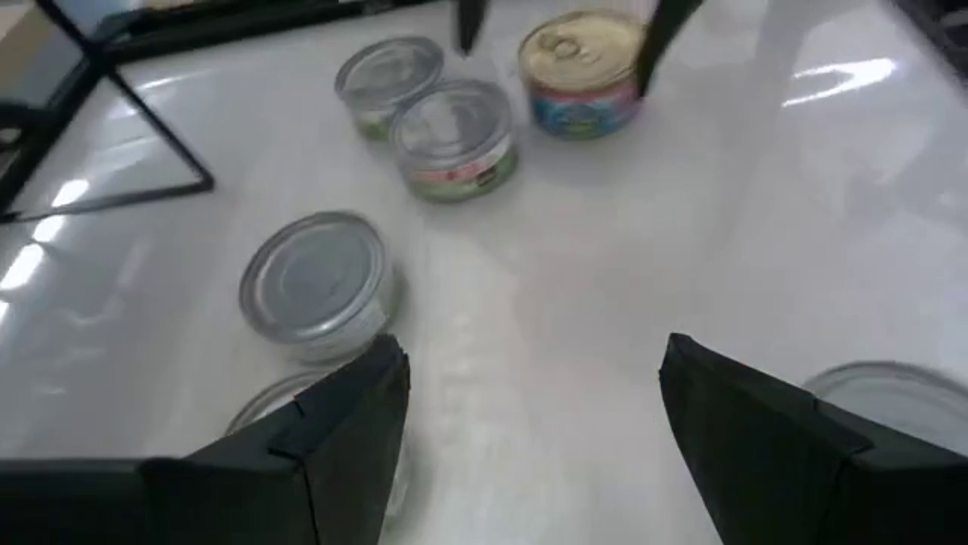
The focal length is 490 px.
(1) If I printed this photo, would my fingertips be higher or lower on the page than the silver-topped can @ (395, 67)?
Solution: Lower.
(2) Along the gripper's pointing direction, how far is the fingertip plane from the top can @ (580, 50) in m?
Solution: 0.256 m.
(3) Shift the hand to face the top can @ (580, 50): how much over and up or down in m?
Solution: 0.049 m to the right, 0.086 m up.
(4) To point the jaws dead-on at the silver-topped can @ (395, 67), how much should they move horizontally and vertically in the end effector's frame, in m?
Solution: 0.081 m to the left, 0.078 m up.
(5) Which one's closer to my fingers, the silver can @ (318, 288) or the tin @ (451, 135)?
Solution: The silver can.
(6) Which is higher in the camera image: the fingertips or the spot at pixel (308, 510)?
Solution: The fingertips.
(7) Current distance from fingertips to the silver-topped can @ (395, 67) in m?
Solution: 0.320 m.
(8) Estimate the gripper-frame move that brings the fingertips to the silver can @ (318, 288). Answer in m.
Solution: 0.103 m to the left, 0.040 m down, 0.149 m forward.
